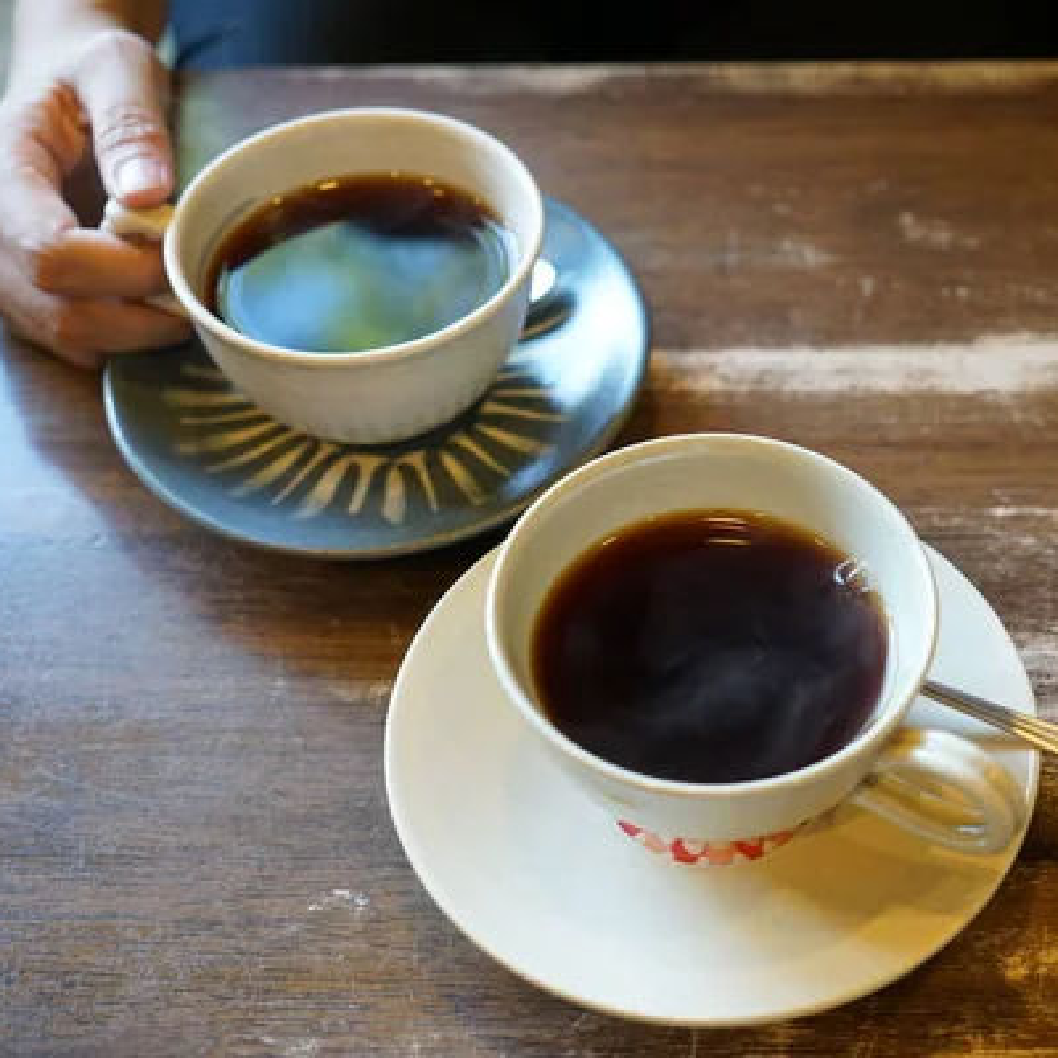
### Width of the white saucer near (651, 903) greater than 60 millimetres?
Yes

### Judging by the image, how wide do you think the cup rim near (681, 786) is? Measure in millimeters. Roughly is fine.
95 millimetres

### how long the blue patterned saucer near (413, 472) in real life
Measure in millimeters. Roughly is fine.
138 millimetres

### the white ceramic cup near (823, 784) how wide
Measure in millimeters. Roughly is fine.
92 millimetres

